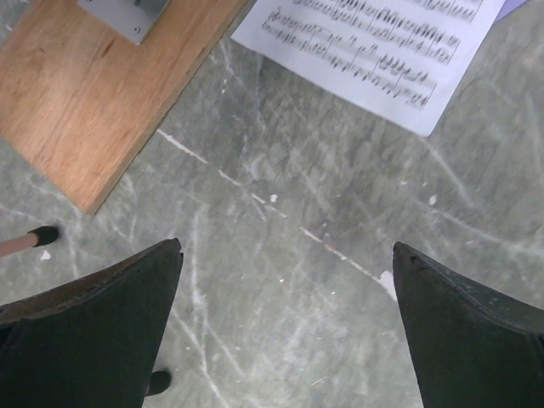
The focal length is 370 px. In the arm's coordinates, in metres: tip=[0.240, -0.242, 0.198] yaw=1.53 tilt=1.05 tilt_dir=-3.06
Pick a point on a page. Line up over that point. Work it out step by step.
Page: pixel (382, 42)
Where the gripper would land: (336, 257)
Offset right in the image ≈ 0.046 m
Offset up in the image ≈ 0.196 m
Image right, in the arm's axes = (cos(yaw), sin(yaw)) = (cos(1.53), sin(1.53)) = (0.041, 0.999)
Image up, in the arm's axes = (-sin(yaw), cos(yaw)) = (-0.999, 0.041)
Move = offset right × image right + offset up × image up = 0.046 × (0.041, 0.999) + 0.196 × (-0.999, 0.041) = (-0.194, 0.054) m
Target = tip + move = (0.240, -0.242) + (-0.194, 0.054) = (0.046, -0.188) m
Distance to move = √((-0.194)² + 0.054²) = 0.201 m
Lined up before moving (within 0.02 m)? 0.201 ≥ 0.02, so no
